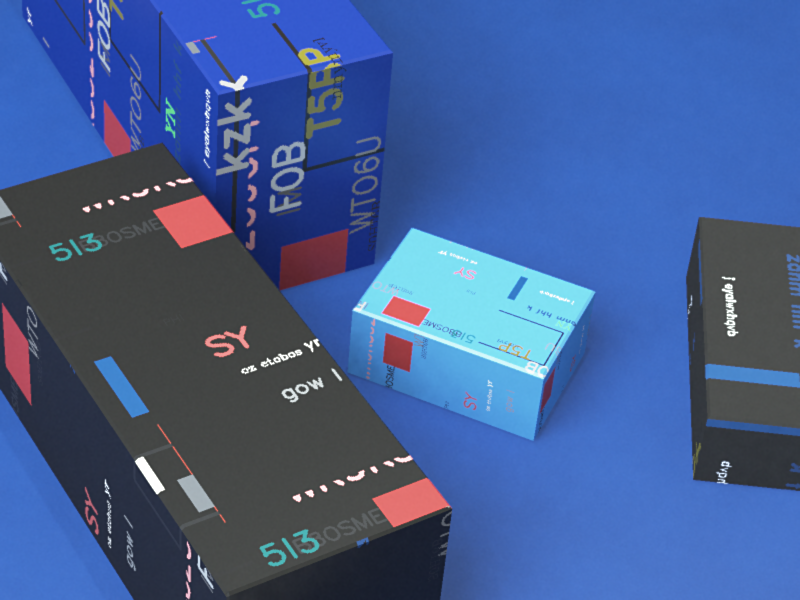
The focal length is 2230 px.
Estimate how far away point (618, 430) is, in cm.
70.7
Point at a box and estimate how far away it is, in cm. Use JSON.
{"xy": [470, 333], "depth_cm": 69.3}
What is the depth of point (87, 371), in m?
0.62
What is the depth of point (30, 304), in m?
0.64
